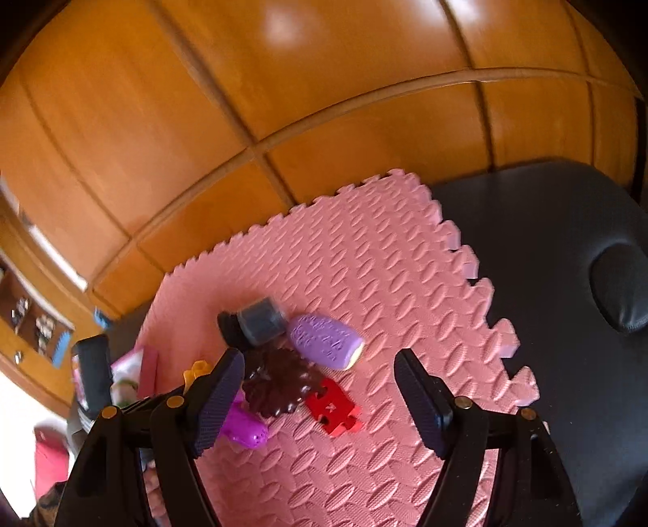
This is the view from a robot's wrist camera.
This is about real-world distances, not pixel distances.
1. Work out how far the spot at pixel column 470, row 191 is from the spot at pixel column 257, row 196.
352mm
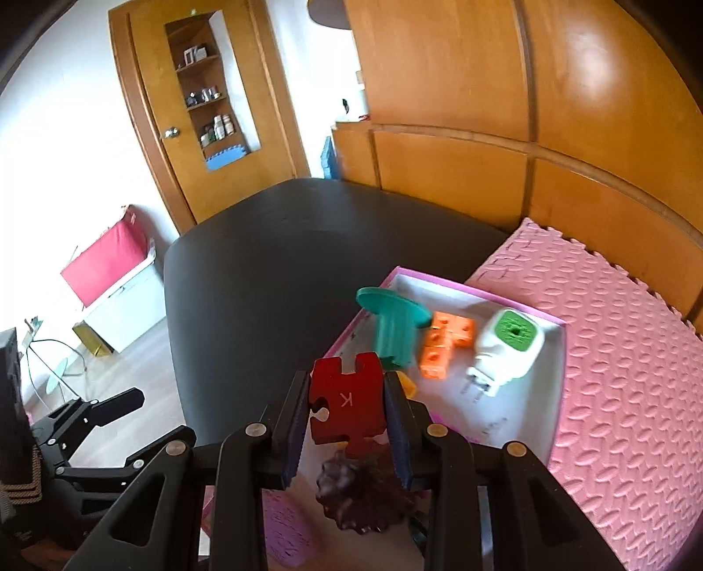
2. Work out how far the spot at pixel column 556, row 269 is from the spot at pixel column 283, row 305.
383mm
